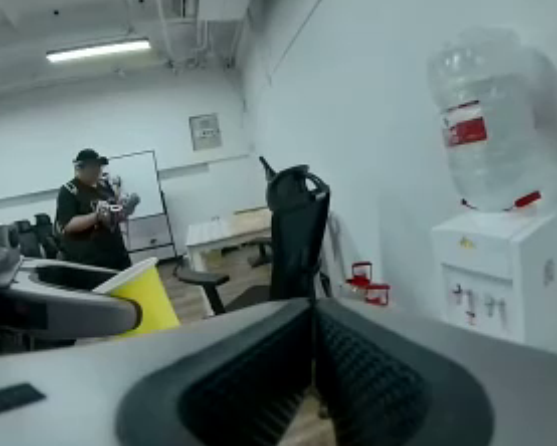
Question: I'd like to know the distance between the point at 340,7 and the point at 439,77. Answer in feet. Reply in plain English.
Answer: Straight-line distance, the point at 340,7 to the point at 439,77: 3 feet.

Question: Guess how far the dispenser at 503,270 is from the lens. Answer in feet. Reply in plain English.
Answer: The distance from the camera to the dispenser at 503,270 comes out to 2 feet.

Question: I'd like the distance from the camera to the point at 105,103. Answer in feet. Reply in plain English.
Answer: Judging by eye, the point at 105,103 is 11 feet from the camera.

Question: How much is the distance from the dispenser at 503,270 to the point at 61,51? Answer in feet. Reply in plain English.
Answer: The dispenser at 503,270 and the point at 61,51 sit about 12 feet from each other.

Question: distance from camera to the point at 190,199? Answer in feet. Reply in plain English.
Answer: The z-distance from the camera to the point at 190,199 is 13 feet.

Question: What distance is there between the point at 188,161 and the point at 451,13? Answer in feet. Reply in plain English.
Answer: The Euclidean distance from the point at 188,161 to the point at 451,13 measures 11 feet.

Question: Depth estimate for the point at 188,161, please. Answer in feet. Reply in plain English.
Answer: Measured from the camera, the point at 188,161 is 12 feet away.

